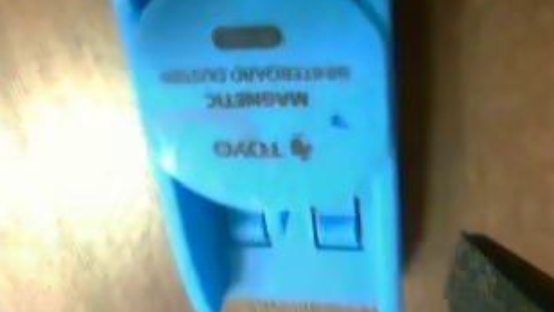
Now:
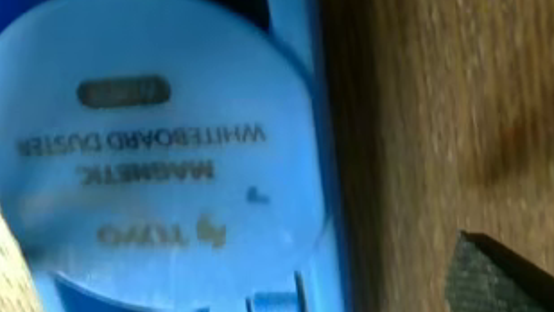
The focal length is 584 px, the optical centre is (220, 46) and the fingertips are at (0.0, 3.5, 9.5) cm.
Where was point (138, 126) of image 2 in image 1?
[255, 64]
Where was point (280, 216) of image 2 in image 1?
[355, 139]
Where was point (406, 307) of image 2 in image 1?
[441, 239]
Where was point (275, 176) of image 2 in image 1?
[354, 108]
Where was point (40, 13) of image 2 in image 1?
out of view
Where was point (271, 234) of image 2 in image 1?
[347, 152]
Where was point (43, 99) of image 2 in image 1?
[186, 41]
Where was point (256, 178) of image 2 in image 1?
[339, 109]
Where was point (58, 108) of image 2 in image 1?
[196, 48]
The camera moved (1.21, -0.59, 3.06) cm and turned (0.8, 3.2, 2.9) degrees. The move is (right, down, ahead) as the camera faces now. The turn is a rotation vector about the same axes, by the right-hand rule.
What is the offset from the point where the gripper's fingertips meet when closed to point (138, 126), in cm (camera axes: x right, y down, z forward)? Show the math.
Match in image 1: (255, 64)
Lens distortion: small
Without the rotation = (255, 64) rotated by (-0.8, -3.2, -2.9) degrees = (223, 71)
Parallax in x = 223 − 138 = 85 px
Pixels from centre = 223 − 220 = 3 px
Depth = (focal length × move right − pixels from centre × move ahead) / parallax = (584 × 1.21 − 3 × 3.06) / 85 = (706.64 − 9.18) / 85 = 697.46 / 85 = 8.2 cm
Right of the camera = (x − centre x) × depth / focal length = (138 − 220) × 8.2 / 584 = -1.2 cm
Down from the camera = (y − centre y) × depth / focal length = (126 − 46) × 8.2 / 584 = 1.1 cm
Offset = (right, down, depth) − fingertips = (-1.2, 1.1, 8.2) − (0.0, 3.5, 9.5) = (-1.2, -2.4, -1.3) cm
Is that point where the fingertips would close? no
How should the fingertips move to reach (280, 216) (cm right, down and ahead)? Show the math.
Match in image 1: (355, 139)
Lens distortion: small
Without the rotation = (355, 139) rotated by (-0.8, -3.2, -2.9) degrees = (326, 140)
Parallax in y = 140 − 216 = -76 px
Pixels from centre = 140 − 46 = 94 px
Depth = (focal length × move down − pixels from centre × move ahead) / parallax = (584 × (-0.59) − 94 × 3.06) / (-76) = (-344.56 − 287.64) / (-76) = -632.2 / (-76) = 8.3 cm
Right of the camera = (x − centre x) × depth / focal length = (280 − 220) × 8.3 / 584 = 0.9 cm
Down from the camera = (y − centre y) × depth / focal length = (216 − 46) × 8.3 / 584 = 2.4 cm
Offset = (right, down, depth) − fingertips = (0.9, 2.4, 8.3) − (0.0, 3.5, 9.5) = (0.9, -1.1, -1.2) cm
Is that point where the fingertips would close? maybe
